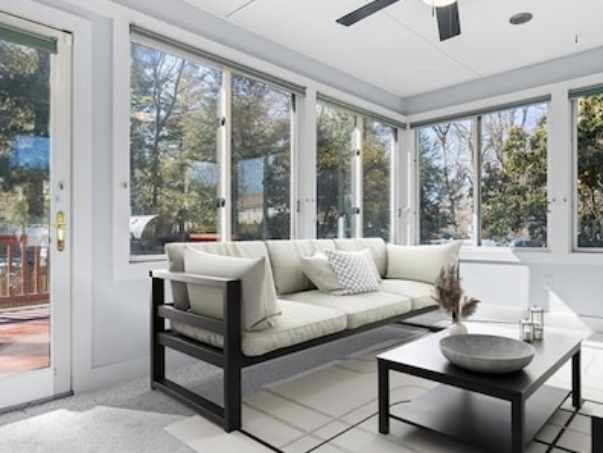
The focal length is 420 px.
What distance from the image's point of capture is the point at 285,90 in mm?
3861

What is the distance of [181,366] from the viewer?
2919 mm

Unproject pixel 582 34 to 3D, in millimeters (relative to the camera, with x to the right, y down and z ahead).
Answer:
(2390, -1627, 3423)

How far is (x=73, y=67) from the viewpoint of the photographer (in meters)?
2.61

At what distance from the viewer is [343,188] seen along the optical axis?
4674mm

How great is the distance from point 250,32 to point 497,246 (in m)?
3.24

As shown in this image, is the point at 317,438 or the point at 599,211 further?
the point at 599,211

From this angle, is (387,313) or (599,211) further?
(599,211)

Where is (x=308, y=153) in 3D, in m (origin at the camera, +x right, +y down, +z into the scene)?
(0.08, -0.68, 4.00)

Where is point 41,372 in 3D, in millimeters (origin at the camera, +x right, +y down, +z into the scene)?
(-1432, 817, 2478)

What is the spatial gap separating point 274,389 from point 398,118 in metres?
3.69

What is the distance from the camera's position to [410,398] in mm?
2263

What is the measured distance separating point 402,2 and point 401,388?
2.63 m

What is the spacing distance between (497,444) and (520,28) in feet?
10.5

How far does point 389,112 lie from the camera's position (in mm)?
4945

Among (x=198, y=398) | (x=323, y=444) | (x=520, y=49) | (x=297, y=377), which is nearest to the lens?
(x=323, y=444)

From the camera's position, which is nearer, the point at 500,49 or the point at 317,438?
the point at 317,438

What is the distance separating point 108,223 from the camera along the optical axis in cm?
274

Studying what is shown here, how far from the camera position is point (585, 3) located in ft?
9.71

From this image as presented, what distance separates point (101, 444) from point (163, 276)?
34.4 inches

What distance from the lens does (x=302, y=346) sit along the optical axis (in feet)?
7.49

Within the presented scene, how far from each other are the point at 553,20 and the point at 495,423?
10.2 feet

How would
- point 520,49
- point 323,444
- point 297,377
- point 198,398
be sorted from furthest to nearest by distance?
point 520,49
point 297,377
point 198,398
point 323,444
